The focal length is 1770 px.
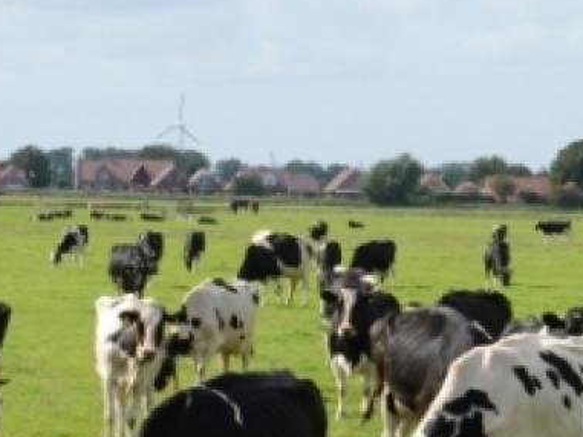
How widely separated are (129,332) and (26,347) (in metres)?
10.2

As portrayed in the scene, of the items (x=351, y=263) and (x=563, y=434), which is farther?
(x=351, y=263)

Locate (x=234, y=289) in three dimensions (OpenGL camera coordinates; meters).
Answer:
(-0.79, -1.00, -24.78)

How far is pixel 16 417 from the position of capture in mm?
21581

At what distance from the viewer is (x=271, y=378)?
11826 mm

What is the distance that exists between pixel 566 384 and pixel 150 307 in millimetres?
6875

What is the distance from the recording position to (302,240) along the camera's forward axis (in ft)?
141

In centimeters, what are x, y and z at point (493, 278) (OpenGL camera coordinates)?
(553, -165, -4821)

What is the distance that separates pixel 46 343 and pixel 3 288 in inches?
461

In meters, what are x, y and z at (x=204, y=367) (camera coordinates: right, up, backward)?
(-1.20, -2.06, -24.32)

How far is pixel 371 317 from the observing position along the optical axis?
2173 cm

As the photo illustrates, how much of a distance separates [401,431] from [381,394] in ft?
3.38

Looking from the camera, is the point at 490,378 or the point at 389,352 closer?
the point at 490,378

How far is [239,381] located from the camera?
11558mm

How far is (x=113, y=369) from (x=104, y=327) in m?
0.74

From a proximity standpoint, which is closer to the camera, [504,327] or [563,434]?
[563,434]

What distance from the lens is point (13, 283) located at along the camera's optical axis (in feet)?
142

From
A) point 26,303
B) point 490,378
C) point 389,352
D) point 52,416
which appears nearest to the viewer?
point 490,378

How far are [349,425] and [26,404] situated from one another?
4347 mm

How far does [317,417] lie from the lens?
39.1 feet

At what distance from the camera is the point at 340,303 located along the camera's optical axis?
22.2m

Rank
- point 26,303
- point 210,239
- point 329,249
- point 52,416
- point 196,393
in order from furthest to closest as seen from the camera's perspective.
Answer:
point 210,239, point 329,249, point 26,303, point 52,416, point 196,393

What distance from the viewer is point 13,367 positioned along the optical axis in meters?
26.7
